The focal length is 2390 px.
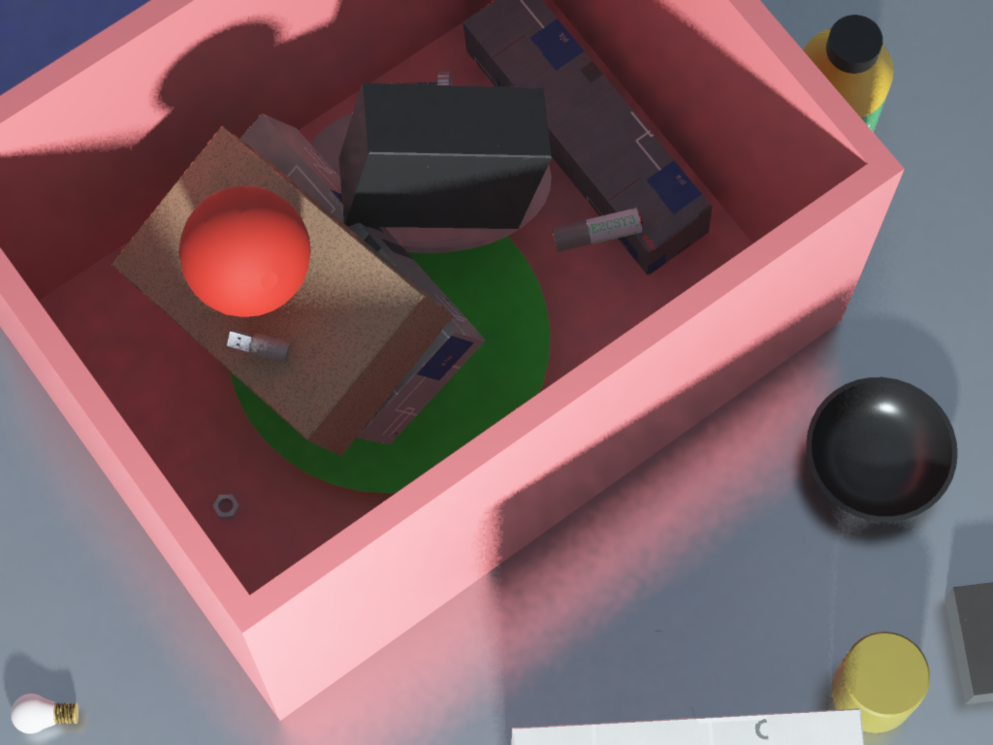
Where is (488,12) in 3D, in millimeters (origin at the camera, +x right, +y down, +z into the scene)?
(-5, -213, 1415)

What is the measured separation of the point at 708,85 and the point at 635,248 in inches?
4.59

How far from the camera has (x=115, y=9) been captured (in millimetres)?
1862

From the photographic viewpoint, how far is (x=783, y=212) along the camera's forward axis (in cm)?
133.9

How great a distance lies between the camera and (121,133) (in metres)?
1.292

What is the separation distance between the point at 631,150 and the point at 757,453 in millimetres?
190

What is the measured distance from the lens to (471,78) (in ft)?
4.748

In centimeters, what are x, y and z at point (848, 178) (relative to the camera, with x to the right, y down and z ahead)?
(17.5, -9.7, 119.1)

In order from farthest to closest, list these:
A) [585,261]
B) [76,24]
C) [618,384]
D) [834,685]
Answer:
1. [76,24]
2. [585,261]
3. [834,685]
4. [618,384]

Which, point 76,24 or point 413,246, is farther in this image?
point 76,24

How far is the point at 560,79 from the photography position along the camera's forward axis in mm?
1400

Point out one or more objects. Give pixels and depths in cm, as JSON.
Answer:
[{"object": "battery", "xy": [597, 230], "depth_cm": 135.9}, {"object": "nut", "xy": [222, 500], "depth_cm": 135.5}]

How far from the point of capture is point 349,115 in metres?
1.418

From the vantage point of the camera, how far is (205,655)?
4.378 feet

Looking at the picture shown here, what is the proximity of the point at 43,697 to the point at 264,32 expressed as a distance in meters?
0.385

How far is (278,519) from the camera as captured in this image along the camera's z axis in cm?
135.7

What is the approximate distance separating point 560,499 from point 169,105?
0.304m

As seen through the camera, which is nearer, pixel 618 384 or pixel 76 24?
pixel 618 384
